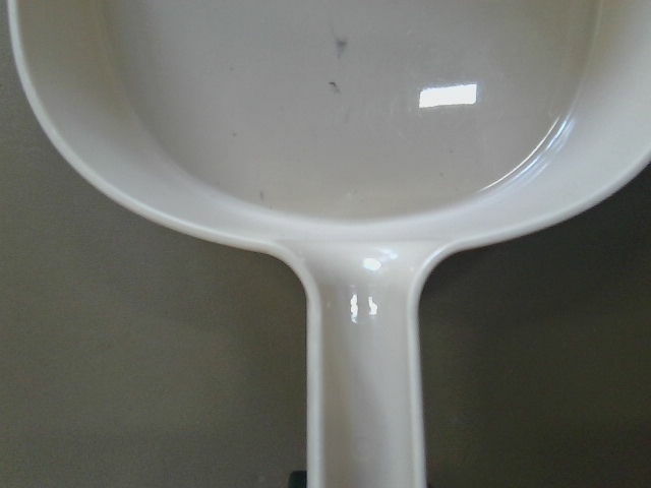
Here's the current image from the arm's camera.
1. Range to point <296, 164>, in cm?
19.0cm
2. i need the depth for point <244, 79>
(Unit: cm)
18.9cm
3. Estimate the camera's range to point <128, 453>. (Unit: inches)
8.4in
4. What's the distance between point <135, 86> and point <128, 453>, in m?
0.161m
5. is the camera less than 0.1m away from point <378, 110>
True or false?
False
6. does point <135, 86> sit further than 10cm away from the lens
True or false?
True
